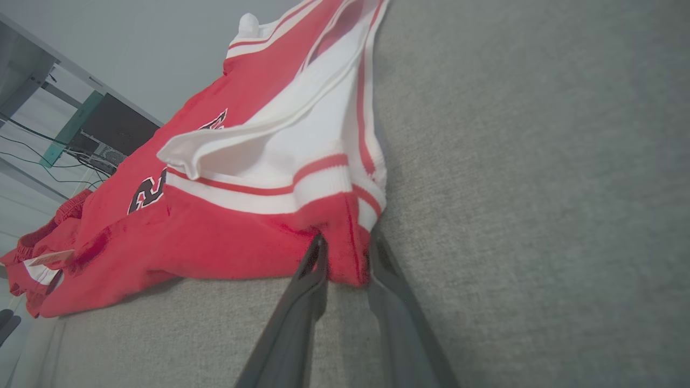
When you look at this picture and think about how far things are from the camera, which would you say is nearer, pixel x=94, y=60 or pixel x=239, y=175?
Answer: pixel x=239, y=175
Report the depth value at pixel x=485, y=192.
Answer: about 82 mm
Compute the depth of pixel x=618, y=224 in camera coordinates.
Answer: about 62 mm
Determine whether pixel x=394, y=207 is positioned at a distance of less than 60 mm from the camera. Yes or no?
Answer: no
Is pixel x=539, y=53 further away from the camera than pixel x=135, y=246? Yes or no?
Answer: no
